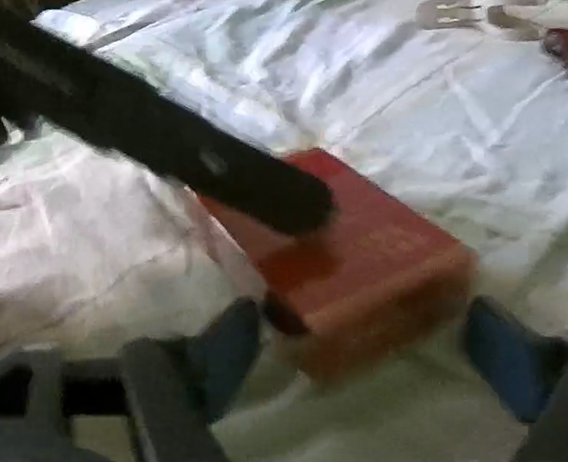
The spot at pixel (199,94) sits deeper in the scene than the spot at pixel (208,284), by 12.4 centimeters.
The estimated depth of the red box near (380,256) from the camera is 13.2 centimeters.
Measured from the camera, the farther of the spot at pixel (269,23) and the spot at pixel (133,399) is the spot at pixel (269,23).
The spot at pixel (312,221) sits 13.9 centimeters from the camera.
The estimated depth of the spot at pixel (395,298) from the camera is 12.5 centimeters.
